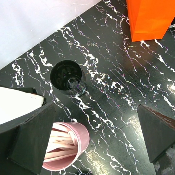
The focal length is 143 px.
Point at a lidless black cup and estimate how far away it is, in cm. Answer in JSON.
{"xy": [68, 77], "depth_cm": 45.5}
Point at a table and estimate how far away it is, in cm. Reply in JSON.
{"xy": [102, 140], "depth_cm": 45.9}
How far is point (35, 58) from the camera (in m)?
0.549
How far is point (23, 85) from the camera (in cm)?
52.6
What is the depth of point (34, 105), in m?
0.480
